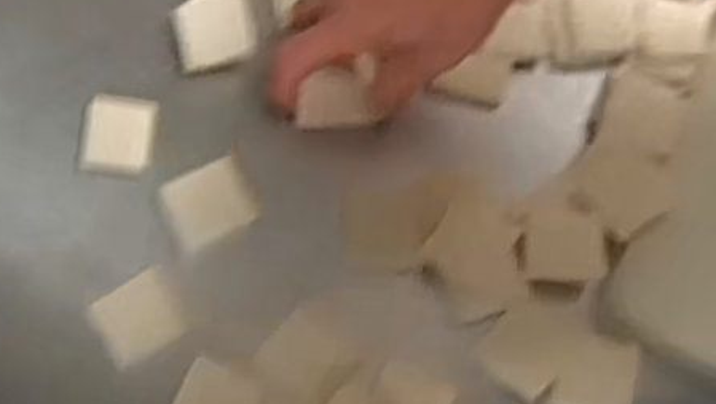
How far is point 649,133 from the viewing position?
1.991 feet

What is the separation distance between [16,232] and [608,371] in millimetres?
352

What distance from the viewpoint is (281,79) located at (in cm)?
56.6

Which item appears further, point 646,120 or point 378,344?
point 646,120

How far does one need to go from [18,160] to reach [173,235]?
0.11m

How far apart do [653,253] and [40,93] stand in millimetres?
375

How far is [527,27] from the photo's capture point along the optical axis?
0.63 m

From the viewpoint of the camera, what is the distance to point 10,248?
0.57 metres

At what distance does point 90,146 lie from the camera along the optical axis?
572 mm

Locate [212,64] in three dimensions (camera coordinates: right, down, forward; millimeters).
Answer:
(-89, -84, 590)

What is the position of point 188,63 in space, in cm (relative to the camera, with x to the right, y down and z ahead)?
(-10.4, -8.5, 58.8)

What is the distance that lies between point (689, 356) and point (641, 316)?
1.30 inches

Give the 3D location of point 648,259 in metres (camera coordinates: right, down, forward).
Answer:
(0.163, 0.033, 0.575)

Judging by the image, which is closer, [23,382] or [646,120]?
[23,382]

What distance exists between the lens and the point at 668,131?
0.61 meters

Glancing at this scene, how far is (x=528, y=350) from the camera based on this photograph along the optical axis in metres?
0.56

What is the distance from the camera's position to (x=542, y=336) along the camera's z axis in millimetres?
560

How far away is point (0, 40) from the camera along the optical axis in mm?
589

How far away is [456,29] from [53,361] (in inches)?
11.80

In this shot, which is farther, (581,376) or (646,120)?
(646,120)

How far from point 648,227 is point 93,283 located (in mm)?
325
